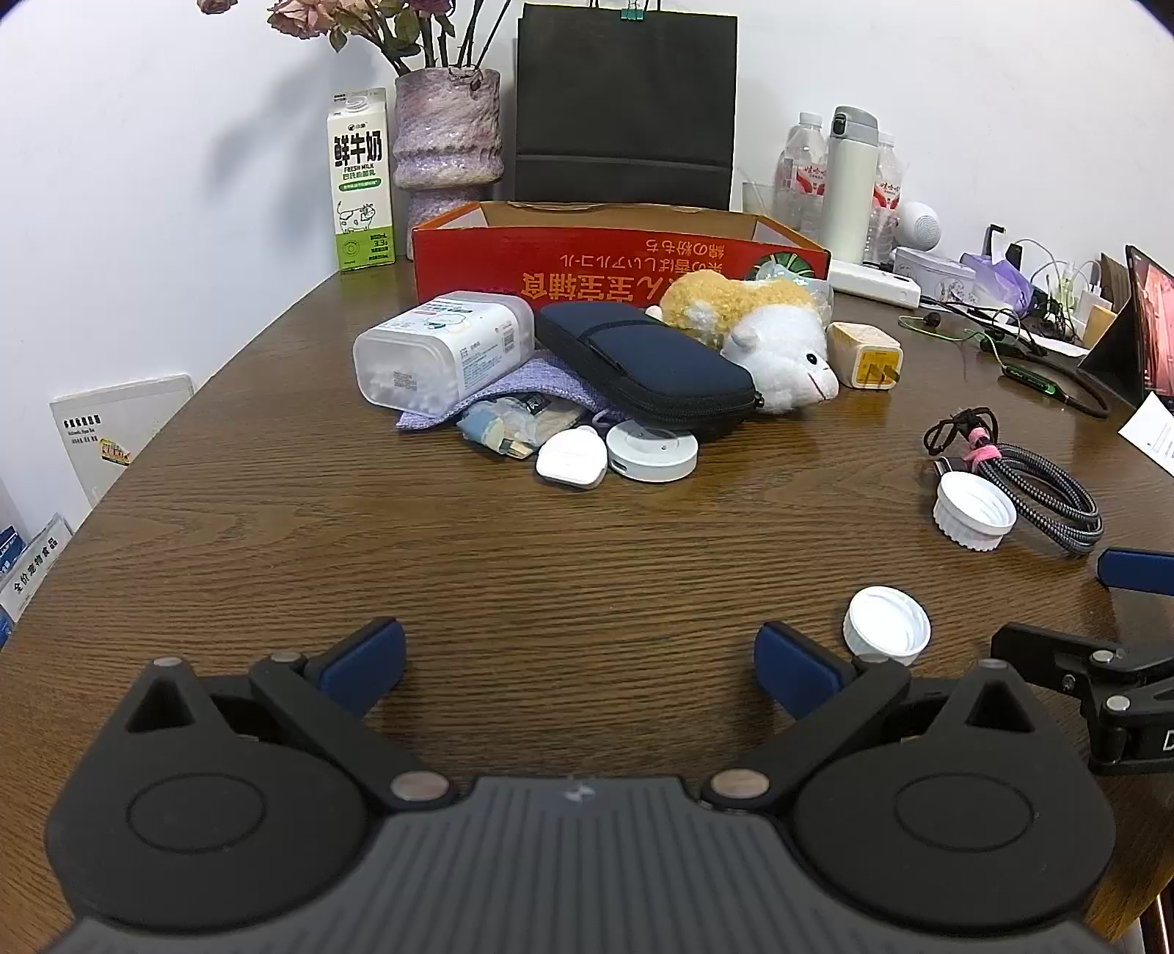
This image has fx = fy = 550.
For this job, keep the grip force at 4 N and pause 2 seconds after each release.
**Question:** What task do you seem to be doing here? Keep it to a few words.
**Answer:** Tidying or sorting tabletop items

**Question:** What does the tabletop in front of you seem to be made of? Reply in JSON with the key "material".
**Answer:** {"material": "wood"}

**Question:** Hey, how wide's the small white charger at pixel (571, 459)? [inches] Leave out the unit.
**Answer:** 1

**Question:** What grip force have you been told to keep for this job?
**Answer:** The grip force should be kept at 4 N.

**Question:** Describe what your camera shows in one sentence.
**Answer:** My open gripper faces a brown table with two white caps, a coiled cable, a plush toy, a dark zip case and other small items, with a red box, a vase of flowers, a milk carton and bottles behind them.

